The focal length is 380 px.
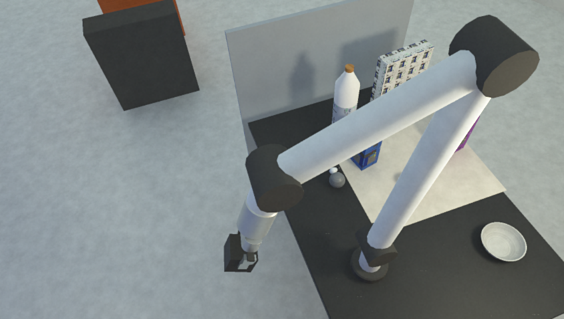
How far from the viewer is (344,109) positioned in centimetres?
139.8

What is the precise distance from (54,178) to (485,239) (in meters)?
2.343

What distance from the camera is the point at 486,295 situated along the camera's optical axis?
111.4cm

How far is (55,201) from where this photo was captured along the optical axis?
7.296ft

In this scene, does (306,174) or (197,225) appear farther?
(197,225)

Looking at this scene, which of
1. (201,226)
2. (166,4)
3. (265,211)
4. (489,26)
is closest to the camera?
(489,26)

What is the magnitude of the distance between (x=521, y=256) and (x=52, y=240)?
7.194ft

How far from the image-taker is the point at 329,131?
0.633 meters

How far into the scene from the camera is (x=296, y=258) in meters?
1.941

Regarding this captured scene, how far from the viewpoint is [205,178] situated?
227.5 cm

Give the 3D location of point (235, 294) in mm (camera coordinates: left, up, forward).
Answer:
(225, -660, 1844)

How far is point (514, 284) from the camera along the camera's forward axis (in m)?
1.130

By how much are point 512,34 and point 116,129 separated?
247.9 cm

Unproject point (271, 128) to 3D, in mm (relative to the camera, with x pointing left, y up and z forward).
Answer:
(45, 127, 1555)

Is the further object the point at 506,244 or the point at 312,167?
the point at 506,244

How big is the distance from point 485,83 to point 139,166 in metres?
2.162

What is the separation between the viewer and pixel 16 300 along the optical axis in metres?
1.879
